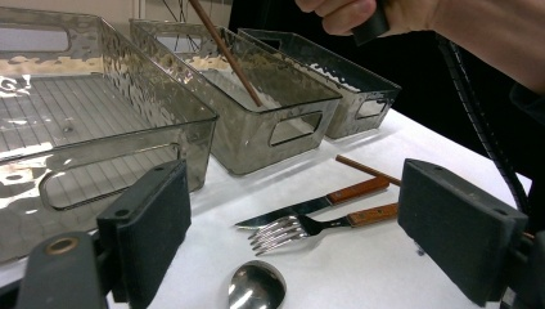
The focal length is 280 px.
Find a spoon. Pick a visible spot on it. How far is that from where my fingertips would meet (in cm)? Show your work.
Where the fingertips would meet: pixel (296, 173), depth ≈ 11.4 cm
Spoon: pixel (257, 283), depth ≈ 19.5 cm
Ahead = object depth - fingertip depth = 19.5 - 11.4 = 8.1 cm
Right of the fingertips ≈ -2.0 cm
Down from the fingertips ≈ 8.3 cm
Total distance = √(ahead² + right² + down²) = √(8.1² + (-2.0)² + 8.3²) = 11.8 cm
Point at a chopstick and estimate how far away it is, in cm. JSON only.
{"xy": [341, 159], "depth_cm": 36.4}
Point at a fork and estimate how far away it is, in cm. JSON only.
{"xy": [289, 228], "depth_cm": 23.2}
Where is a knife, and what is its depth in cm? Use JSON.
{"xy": [377, 183], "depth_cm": 32.9}
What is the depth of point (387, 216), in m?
0.286
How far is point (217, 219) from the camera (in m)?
0.235
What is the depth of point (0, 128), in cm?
25.0
